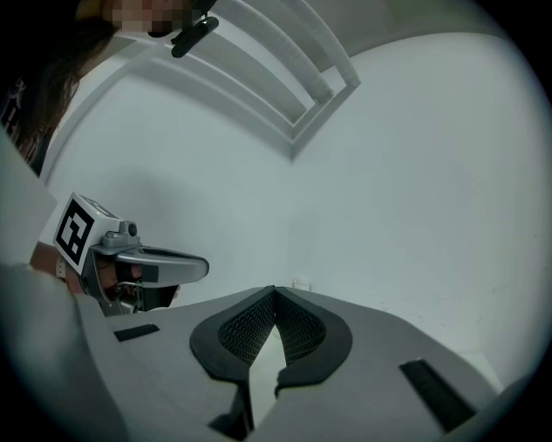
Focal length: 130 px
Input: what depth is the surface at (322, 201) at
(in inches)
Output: 22 inches
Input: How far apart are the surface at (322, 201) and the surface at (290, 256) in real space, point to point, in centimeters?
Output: 29 centimeters
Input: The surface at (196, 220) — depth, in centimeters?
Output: 36 centimeters
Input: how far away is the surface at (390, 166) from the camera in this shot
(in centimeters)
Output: 36 centimeters
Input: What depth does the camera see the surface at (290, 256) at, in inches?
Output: 24 inches
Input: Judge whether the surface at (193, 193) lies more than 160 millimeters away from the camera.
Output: yes
